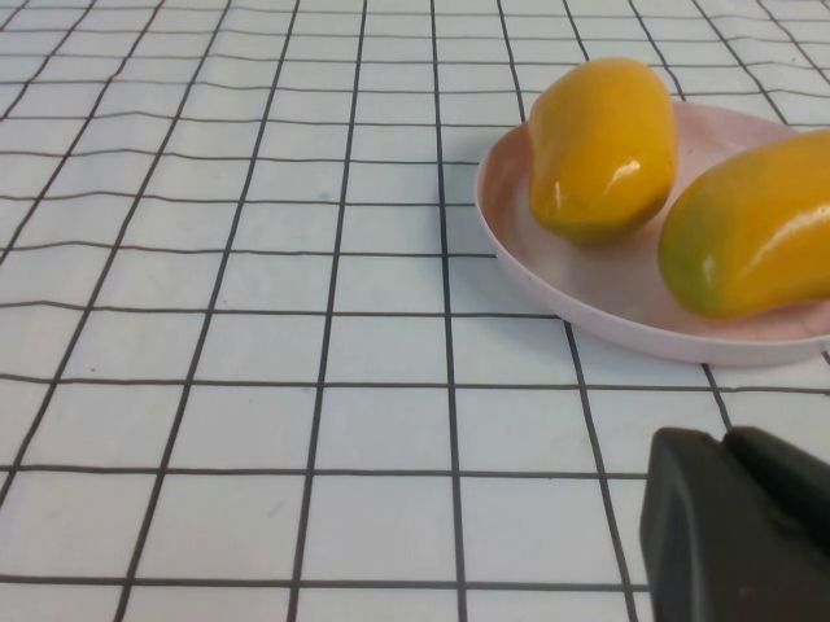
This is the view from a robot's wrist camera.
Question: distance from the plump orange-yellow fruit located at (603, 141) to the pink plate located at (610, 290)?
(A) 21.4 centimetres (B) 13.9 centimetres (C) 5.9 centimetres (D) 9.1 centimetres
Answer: (C) 5.9 centimetres

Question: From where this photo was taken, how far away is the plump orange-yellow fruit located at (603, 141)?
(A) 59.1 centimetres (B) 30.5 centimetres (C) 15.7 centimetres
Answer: (B) 30.5 centimetres

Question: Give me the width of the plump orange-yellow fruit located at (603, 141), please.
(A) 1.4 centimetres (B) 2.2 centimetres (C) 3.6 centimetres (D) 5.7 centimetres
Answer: (D) 5.7 centimetres

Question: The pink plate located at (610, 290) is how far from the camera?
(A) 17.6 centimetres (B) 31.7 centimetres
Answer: (B) 31.7 centimetres

